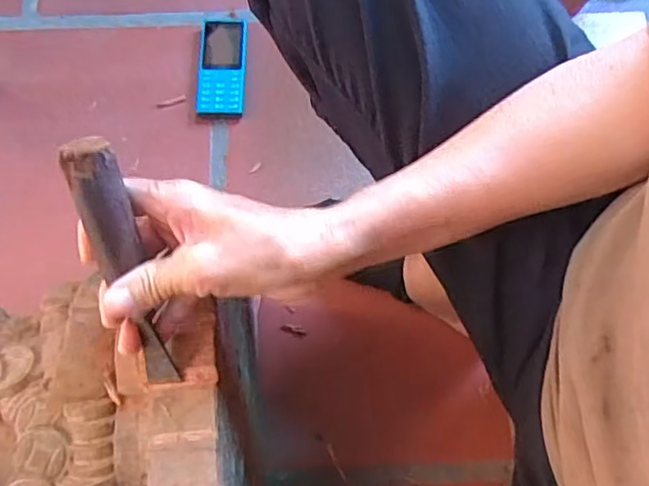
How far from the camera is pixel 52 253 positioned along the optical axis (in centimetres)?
66.1

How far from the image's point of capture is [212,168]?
2.225ft

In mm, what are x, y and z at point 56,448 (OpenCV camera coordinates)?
(-161, 124, 375)

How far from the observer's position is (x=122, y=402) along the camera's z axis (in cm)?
38.4

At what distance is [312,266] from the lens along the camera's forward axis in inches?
12.67

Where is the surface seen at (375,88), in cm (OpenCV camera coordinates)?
(2.9, -8.9, 35.5)

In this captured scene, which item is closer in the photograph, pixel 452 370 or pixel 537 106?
pixel 537 106

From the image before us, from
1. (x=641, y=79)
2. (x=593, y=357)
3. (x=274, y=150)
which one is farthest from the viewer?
(x=274, y=150)

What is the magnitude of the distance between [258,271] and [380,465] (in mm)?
330

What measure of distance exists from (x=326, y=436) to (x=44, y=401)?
268mm

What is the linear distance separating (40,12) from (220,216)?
0.588 m

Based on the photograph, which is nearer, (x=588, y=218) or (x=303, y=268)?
(x=303, y=268)

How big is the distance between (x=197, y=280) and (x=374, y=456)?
1.099 feet

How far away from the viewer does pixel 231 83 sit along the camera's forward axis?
694 millimetres

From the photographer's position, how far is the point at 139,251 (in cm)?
33.1

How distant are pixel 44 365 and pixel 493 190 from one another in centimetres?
29.7

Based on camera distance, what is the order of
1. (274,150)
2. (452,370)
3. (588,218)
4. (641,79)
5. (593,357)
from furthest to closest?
(274,150) > (452,370) > (588,218) > (641,79) > (593,357)

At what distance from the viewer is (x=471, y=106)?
35.8 cm

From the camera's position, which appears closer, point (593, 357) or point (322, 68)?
point (593, 357)

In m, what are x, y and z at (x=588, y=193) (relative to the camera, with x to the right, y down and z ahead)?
(0.149, -0.028, 0.351)

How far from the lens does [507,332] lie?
15.82 inches

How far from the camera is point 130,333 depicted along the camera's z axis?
0.356m

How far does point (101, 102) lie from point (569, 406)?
597 millimetres
